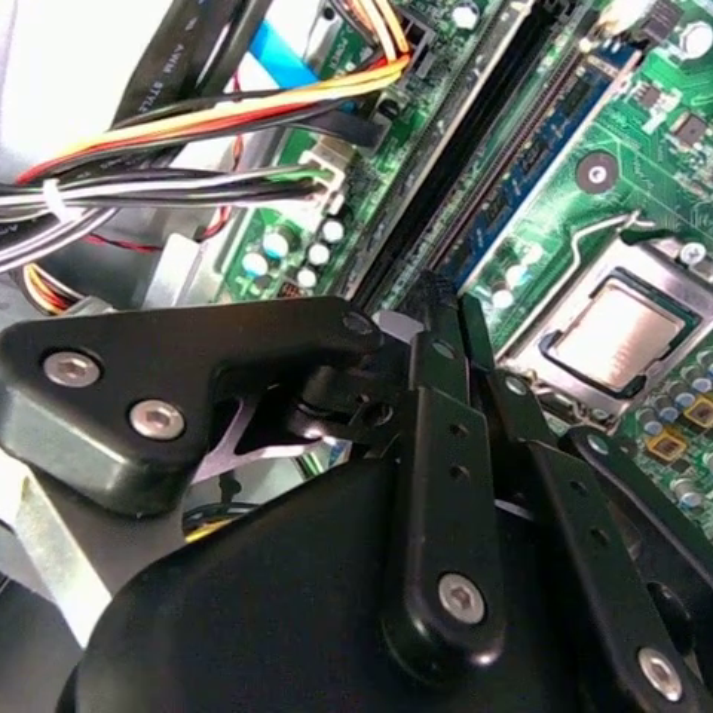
Input: Which side of the blue strip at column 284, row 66 is the inner side, facing the square metal processor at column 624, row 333, in the image, right or left?
Output: Right.
Input: If I add a logo on one half, which half keeps it off the square metal processor, right or left?
Output: Left.
Input: If the blue strip were perfectly sharp in this shot, would any blur on the square metal processor come from it being in front of the focus or behind the focus?
Output: Behind the focus.
Input: Ranking the objects by how close they appear to the image's bottom edge, closest first, does the blue strip rank above the square metal processor?
Output: No.
